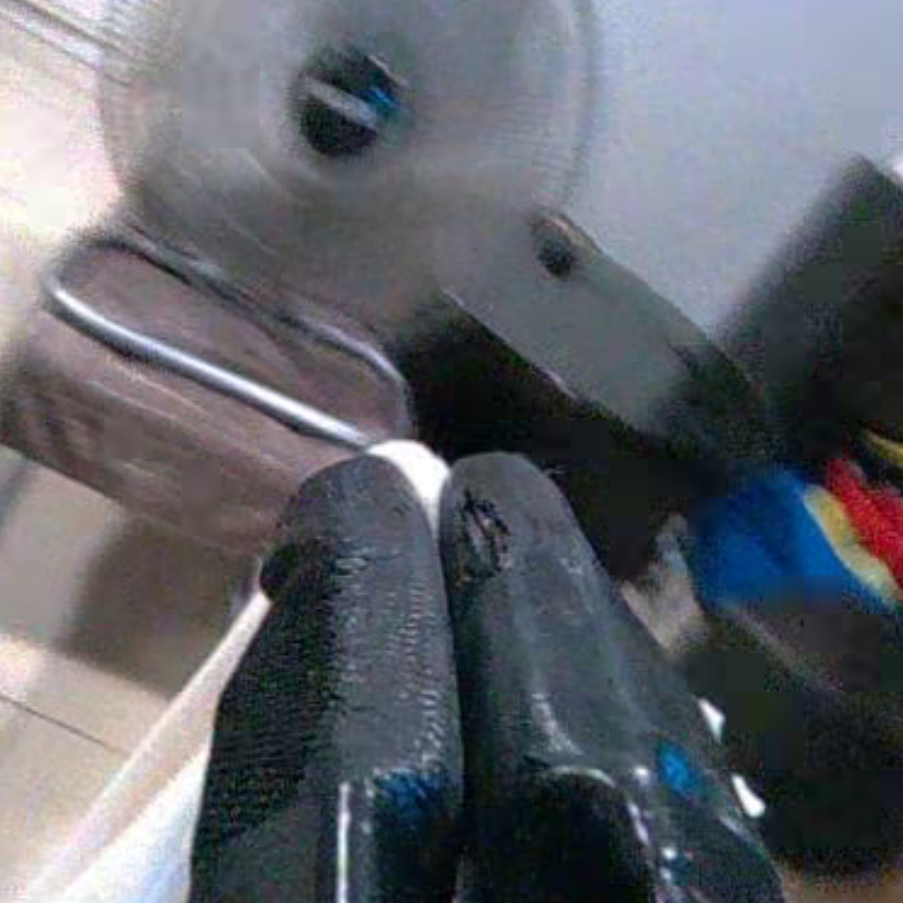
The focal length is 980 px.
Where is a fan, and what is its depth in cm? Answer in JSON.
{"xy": [350, 81], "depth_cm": 92.6}
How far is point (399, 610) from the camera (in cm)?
6.7
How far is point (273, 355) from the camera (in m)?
1.147
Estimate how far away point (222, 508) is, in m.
1.041
